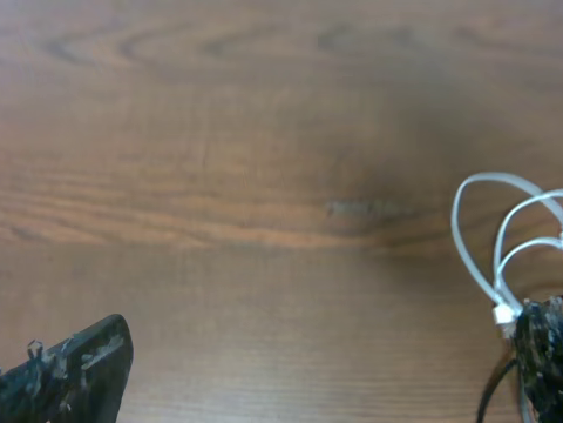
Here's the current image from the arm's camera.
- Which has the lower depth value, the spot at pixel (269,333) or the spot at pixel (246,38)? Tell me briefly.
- the spot at pixel (269,333)
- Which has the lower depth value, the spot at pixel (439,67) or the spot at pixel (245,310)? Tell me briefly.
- the spot at pixel (245,310)
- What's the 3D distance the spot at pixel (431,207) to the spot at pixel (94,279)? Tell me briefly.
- Looks like 32.3 cm.
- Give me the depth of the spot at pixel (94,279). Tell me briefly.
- I'd say 36.4 cm.
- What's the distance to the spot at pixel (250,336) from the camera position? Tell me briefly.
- It's roughly 33.0 cm from the lens.
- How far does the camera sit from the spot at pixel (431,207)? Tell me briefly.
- Around 35.9 cm.
